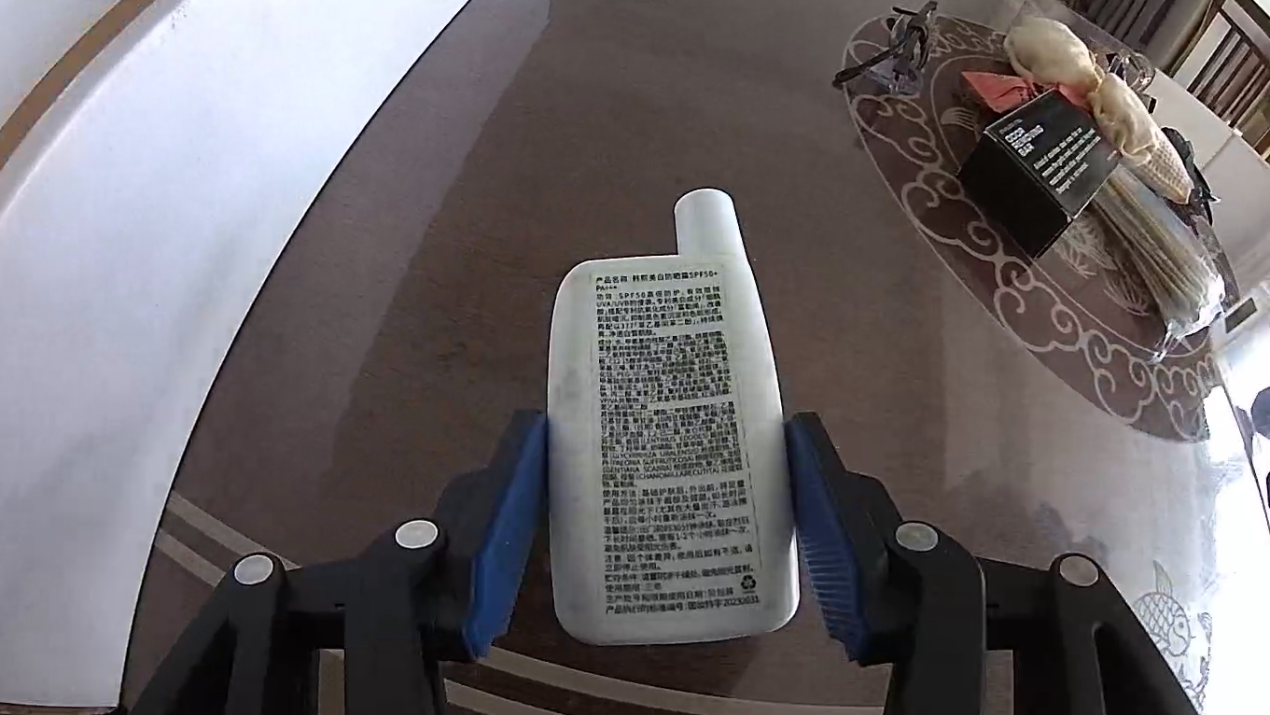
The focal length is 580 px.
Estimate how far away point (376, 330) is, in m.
0.178
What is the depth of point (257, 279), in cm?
17.1
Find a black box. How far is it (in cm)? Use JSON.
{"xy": [1040, 160], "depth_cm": 23.5}
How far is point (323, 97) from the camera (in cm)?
17.9
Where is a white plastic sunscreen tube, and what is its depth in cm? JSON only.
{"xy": [673, 530], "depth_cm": 11.4}
